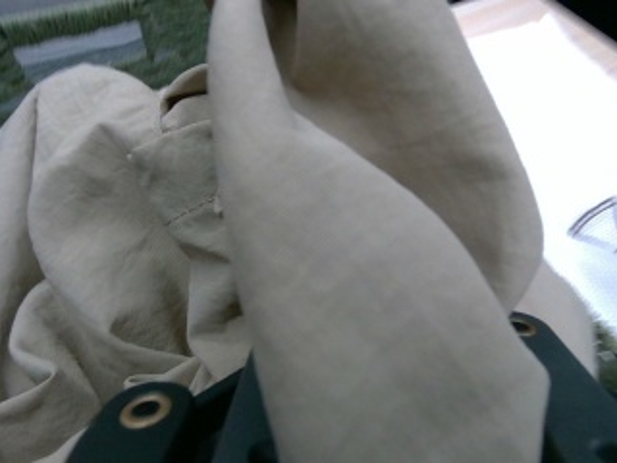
> Under 20 centimeters from the camera, the surface at (548, 163)? Write 1 for yes and 0 for no.
0
> Please compute the straight-line distance between the surface at (548, 163) and the surface at (533, 118).
approximately 6.3 centimeters
> camera to the surface at (612, 168) distance pls
approximately 38.9 centimeters
> The surface at (529, 155) — depth?
approximately 39.9 centimeters
